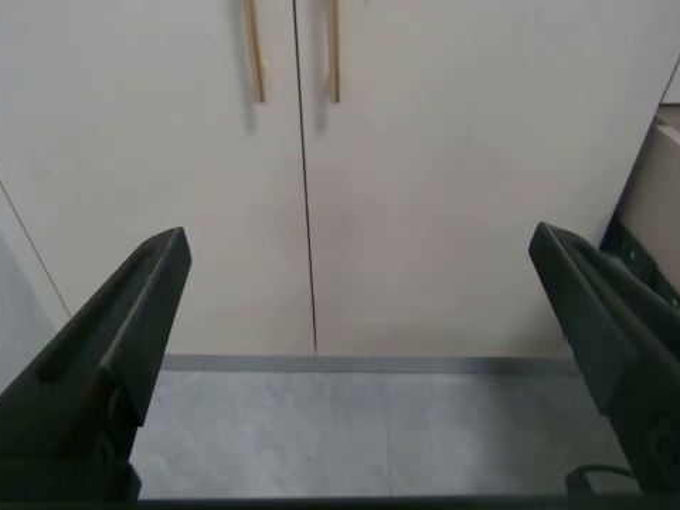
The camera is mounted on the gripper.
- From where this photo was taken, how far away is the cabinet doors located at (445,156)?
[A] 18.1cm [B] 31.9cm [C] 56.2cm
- C
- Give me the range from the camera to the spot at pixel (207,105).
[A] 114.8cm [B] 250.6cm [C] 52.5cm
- C
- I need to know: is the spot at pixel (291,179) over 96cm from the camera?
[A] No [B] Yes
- A
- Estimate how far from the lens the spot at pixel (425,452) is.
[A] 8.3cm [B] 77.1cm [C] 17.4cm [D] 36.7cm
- B
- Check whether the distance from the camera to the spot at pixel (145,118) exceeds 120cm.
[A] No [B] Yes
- A
